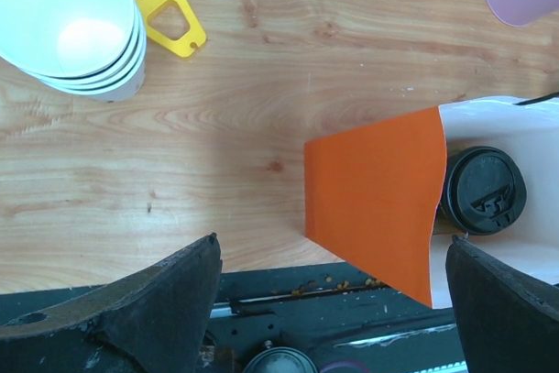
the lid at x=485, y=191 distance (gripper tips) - 27.8 cm
